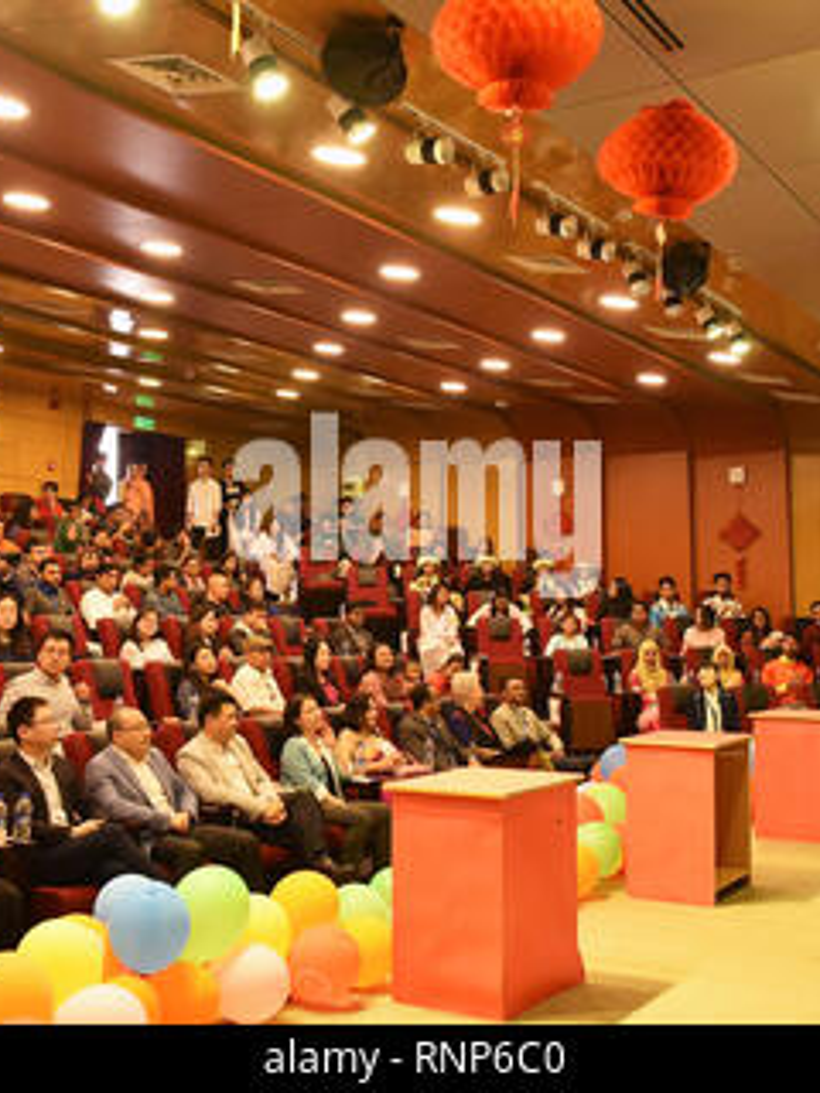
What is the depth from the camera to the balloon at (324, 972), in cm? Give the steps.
Edges: (324, 923), (324, 1011)
Actual span across the line of sight: about 25.1 cm
Span in the image = 1011 - 923 = 88 px
Focal length: about 1220 px
Depth = focal length * actual span / span in the image = 1220 * 25.1 / 88 = 348.0 cm
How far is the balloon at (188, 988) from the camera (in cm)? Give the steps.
Edges: (152, 988), (218, 988)
Actual span across the line of sight: about 17.7 cm
Span in the image = 218 - 152 = 66 px
Depth = focal length * actual span / span in the image = 1220 * 17.7 / 66 = 327.2 cm
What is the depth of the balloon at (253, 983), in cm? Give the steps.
Edges: (255, 942), (254, 1024)
Actual span across the line of sight: about 22.4 cm
Span in the image = sqrt((255 - 254)^2 + (1024 - 942)^2) = 82 px
Depth = focal length * actual span / span in the image = 1220 * 22.4 / 82 = 333.3 cm
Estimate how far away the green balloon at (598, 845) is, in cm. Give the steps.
Edges: (600, 821), (601, 877)
Actual span across the line of sight: about 22.5 cm
Span in the image = sqrt((601 - 600)^2 + (877 - 821)^2) = 56 px
Depth = focal length * actual span / span in the image = 1220 * 22.5 / 56 = 490.2 cm
